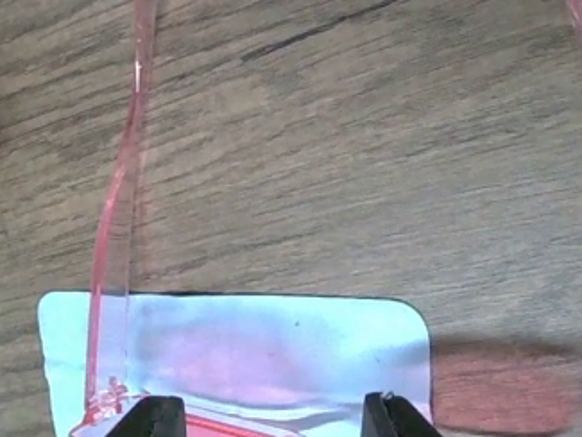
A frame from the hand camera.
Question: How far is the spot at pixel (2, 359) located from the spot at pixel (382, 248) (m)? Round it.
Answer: 0.15

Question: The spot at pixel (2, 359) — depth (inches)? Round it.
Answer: 10

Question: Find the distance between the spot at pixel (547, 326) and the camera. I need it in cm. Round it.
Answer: 19

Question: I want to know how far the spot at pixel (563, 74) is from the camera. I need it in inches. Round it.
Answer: 7

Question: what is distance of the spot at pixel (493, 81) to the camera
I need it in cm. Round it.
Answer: 18

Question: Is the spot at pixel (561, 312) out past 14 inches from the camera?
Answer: No

